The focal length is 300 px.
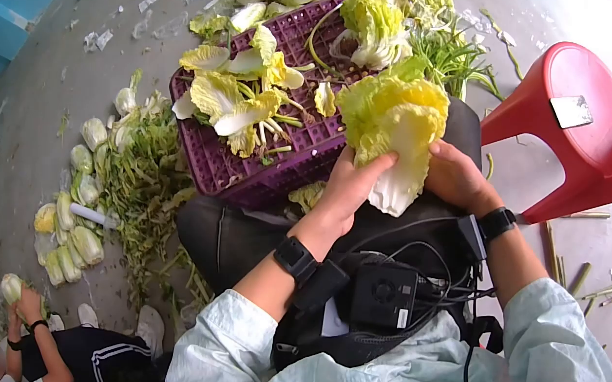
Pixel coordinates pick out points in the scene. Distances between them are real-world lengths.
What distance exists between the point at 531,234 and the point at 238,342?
1040 mm

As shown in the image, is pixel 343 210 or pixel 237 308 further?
pixel 343 210

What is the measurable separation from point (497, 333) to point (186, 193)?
103.9 cm

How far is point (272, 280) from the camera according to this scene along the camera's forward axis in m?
0.350

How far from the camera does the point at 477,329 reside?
1.198ft

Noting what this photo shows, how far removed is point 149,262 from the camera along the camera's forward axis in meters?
1.117

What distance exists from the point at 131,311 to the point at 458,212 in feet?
4.349

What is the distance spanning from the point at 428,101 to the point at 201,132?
21.46 inches

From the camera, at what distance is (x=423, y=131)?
14.64 inches

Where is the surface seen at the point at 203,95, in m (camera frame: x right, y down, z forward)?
(-0.245, -0.230, 0.663)

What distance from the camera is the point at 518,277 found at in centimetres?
31.7

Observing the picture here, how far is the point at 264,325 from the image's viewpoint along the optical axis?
1.101 feet

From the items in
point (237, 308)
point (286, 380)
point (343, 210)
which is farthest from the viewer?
point (343, 210)

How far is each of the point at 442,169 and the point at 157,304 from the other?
3.848ft

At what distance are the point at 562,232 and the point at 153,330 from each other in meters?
1.642

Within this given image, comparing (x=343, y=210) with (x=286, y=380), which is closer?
(x=286, y=380)

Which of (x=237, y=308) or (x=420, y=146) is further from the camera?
(x=420, y=146)

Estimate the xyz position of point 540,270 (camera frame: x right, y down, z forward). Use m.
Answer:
(0.326, 0.101, 0.314)

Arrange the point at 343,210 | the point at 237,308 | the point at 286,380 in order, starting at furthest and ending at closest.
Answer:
the point at 343,210, the point at 237,308, the point at 286,380

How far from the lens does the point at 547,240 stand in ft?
2.642

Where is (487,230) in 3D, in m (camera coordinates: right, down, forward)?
(0.256, 0.050, 0.368)

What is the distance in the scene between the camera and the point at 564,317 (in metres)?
0.246

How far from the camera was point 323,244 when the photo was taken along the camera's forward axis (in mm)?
376
